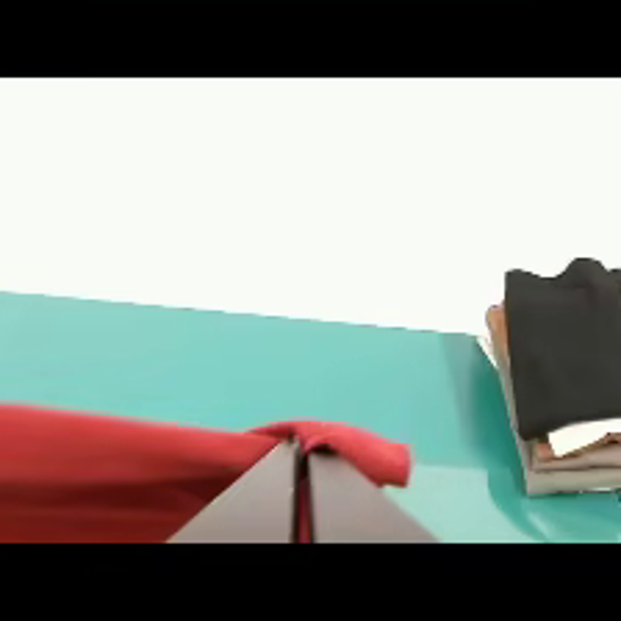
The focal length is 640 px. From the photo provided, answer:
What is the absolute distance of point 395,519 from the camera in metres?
0.11

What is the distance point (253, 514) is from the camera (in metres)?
0.11

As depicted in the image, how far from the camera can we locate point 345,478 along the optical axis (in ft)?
0.44

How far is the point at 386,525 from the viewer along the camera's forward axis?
110mm
